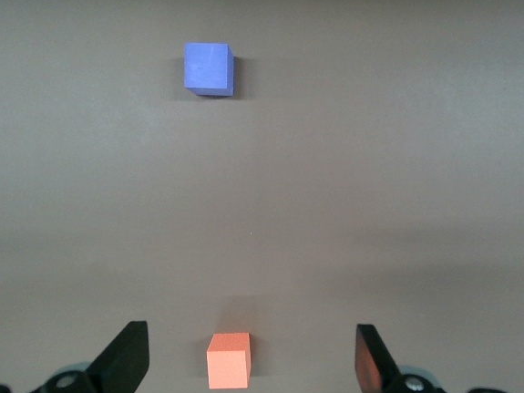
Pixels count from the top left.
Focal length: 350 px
Query: How much distance separates the camera from the purple block seen at 208,68? Measure in cm. Leave out the unit.
Result: 47.5
Query: How wide is the orange block seen at 229,359 from the gripper's point of view? Measure in cm. Leave out the unit.
Result: 6.8
Query: How far from the camera would you say the orange block seen at 229,359 is? Measure in cm. Leave out the unit.
Result: 54.0
